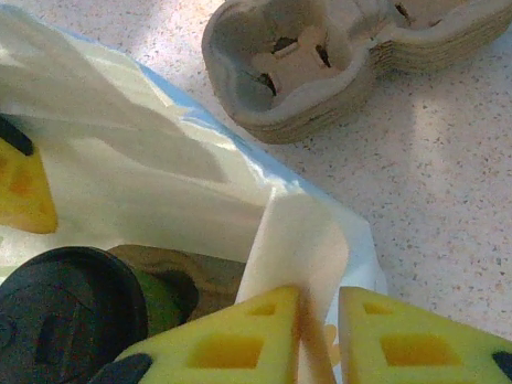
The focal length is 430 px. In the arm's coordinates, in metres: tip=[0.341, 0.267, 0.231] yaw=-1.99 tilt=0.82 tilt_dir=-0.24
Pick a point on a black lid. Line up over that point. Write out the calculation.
Black lid: pixel (70, 309)
Spot straight below the gripper: (319, 308)
Error right in the image ≈ -0.138 m
Error up in the image ≈ -0.001 m
Image right, in the arm's axes = (cos(yaw), sin(yaw)) = (cos(-1.99), sin(-1.99)) = (-0.407, -0.913)
Image up, in the arm's axes = (-sin(yaw), cos(yaw)) = (0.913, -0.407)
Move = error right · image right + error up · image up = -0.138 · (-0.407, -0.913) + (-0.001) · (0.913, -0.407) = (0.055, 0.126) m
Target = tip + move = (0.341, 0.267) + (0.055, 0.126) = (0.396, 0.393) m
Length of the move = √(0.055² + 0.126²) = 0.137 m
Already lined up (within 0.02 m)? 0.137 ≥ 0.02, so no
